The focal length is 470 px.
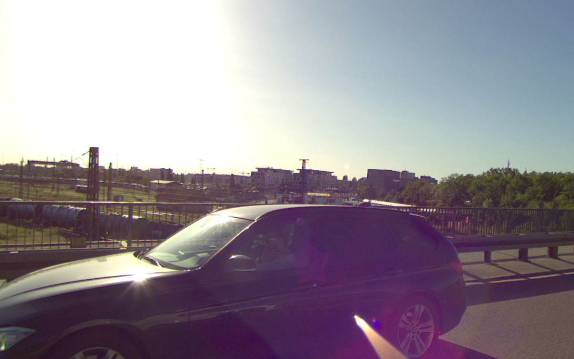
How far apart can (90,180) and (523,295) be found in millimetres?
22950

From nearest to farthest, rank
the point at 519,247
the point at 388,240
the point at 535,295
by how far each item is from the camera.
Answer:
the point at 388,240, the point at 535,295, the point at 519,247

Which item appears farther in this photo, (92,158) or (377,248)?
(92,158)

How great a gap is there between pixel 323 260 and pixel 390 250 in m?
0.82

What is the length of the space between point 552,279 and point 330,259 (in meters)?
6.95

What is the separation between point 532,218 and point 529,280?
9088 mm

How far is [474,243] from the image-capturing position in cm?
493

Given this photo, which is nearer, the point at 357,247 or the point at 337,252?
the point at 337,252

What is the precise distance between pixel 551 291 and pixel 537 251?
15.6 ft

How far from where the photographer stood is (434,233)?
15.3 ft

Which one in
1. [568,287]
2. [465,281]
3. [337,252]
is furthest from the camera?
[568,287]

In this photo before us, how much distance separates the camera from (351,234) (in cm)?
457

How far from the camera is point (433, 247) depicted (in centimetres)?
463

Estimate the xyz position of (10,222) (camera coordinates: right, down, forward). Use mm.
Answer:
(-45164, 6853, 76161)

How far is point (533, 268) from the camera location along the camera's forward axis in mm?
9993

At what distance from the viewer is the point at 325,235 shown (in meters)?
3.95

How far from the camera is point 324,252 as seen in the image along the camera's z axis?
3.85 metres

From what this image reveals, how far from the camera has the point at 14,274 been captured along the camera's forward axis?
5.81m

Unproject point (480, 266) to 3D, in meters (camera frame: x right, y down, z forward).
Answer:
(2.07, 0.90, 4.97)

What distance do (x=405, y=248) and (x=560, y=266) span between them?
8074 millimetres

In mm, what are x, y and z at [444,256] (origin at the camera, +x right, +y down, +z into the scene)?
(1559, 738, 4617)

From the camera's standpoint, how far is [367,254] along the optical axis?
4.37 meters

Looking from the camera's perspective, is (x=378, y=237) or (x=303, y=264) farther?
(x=378, y=237)
